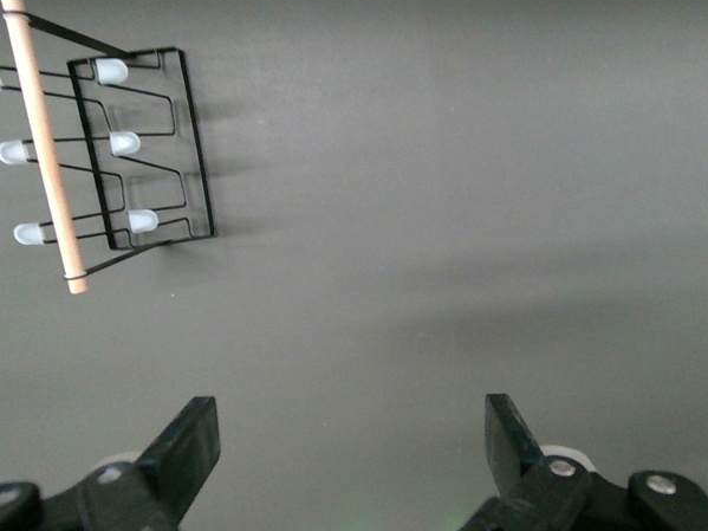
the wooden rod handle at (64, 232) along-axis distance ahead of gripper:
25 cm
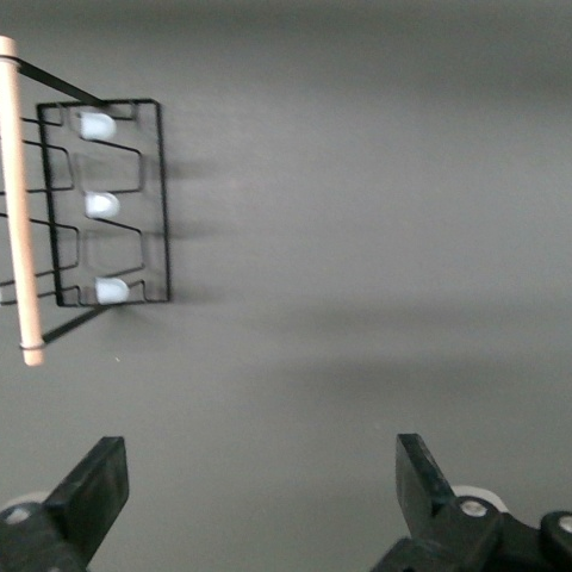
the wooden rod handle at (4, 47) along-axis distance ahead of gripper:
20 cm
